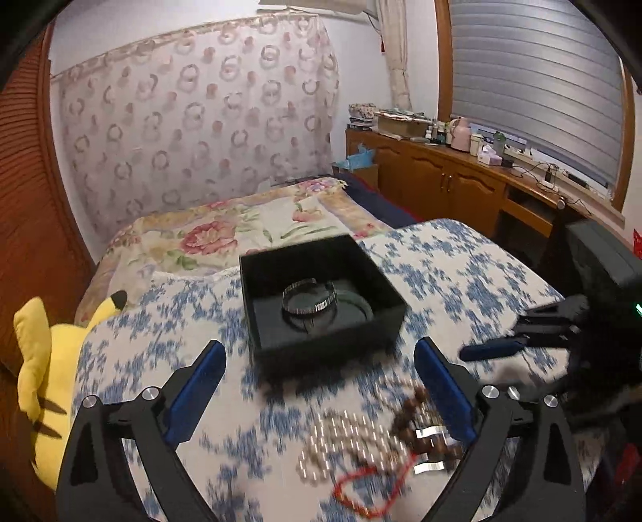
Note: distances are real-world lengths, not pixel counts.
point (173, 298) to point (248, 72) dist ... 195 cm.
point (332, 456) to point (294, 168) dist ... 216 cm.
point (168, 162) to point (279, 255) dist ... 185 cm.
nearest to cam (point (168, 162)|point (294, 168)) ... Point (168, 162).
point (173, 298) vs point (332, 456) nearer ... Point (332, 456).
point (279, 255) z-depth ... 27 cm.
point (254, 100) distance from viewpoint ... 154 cm.
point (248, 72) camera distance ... 137 cm.
